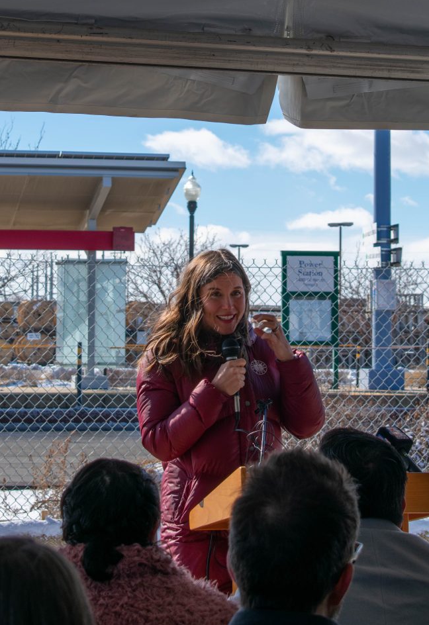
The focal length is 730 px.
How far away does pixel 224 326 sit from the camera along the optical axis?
10.4ft

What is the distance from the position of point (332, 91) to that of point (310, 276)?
8.96 feet

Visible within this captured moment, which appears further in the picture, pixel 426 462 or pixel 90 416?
pixel 90 416

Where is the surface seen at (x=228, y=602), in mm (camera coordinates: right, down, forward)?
(35, 743, 1868)

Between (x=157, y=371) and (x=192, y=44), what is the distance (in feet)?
4.35

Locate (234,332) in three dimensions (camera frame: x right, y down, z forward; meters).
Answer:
(0.09, 0.09, 3.20)

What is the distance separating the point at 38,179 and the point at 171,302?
29.0 feet

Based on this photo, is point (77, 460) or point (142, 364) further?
point (77, 460)

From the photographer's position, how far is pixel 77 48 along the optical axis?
102 inches

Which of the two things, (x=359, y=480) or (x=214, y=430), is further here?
(x=214, y=430)

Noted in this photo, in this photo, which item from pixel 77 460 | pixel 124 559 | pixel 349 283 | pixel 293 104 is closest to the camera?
pixel 124 559

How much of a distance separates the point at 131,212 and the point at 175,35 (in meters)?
11.2

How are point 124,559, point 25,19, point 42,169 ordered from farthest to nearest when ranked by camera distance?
point 42,169
point 25,19
point 124,559

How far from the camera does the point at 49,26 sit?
2545mm

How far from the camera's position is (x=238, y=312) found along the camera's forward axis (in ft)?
10.5

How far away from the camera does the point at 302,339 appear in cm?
565

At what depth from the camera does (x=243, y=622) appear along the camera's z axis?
137 centimetres

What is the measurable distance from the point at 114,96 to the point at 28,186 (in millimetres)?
9454

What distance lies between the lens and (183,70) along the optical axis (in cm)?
283

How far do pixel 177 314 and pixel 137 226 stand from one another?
38.4 feet

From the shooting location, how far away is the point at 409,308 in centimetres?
743

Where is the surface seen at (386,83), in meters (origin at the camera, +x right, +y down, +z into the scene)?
(0.71, -0.95, 2.98)

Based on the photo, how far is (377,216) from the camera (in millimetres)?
14713
